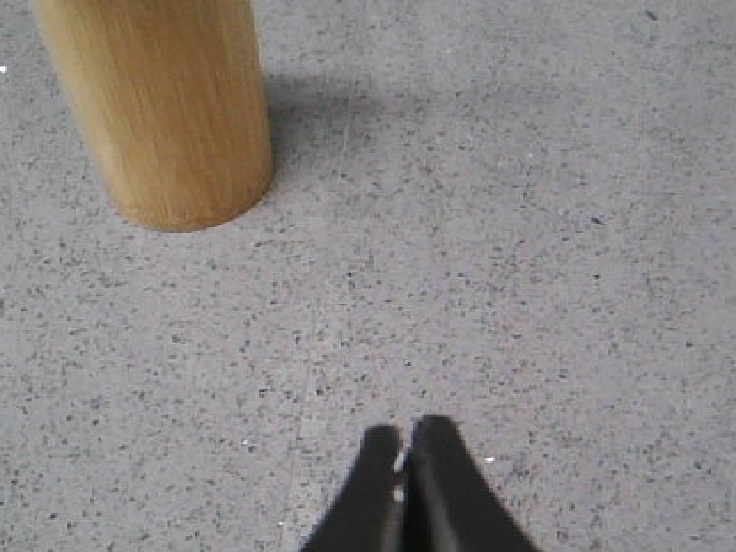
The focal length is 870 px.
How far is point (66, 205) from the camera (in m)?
0.407
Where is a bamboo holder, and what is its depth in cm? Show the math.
Location: (148, 29)
Edge pixels: (62, 85), (251, 13)
Span in the image = √((251 − 62)² + (85 − 13)²) = 202 px
Physical span ≈ 7.8 cm
Distance = focal length × physical span ÷ span in the image = 870 × 7.8 ÷ 202 = 33.6 cm
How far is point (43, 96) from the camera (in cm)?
46.0
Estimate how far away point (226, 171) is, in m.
0.377
